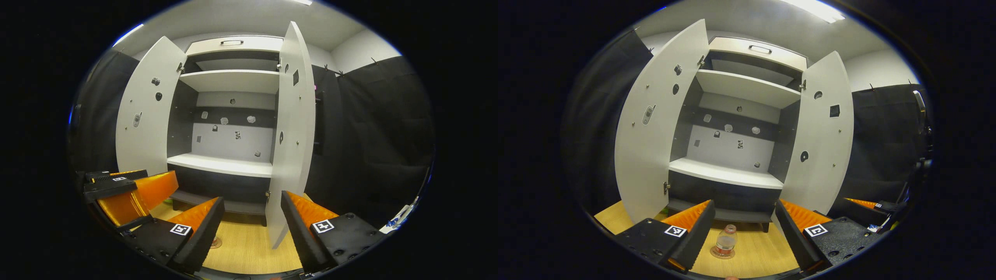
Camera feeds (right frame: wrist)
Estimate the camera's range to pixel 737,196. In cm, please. From where the picture was taken, pixel 737,196 is about 59.5 centimeters away.
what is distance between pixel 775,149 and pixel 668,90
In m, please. The direct distance between pixel 775,149 and pixel 668,90 works out to 0.622 meters.
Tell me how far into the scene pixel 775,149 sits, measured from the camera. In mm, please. Looking through the camera, pixel 775,149 is about 707 millimeters away.
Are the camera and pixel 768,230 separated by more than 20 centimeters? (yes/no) yes
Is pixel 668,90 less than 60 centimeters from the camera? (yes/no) yes
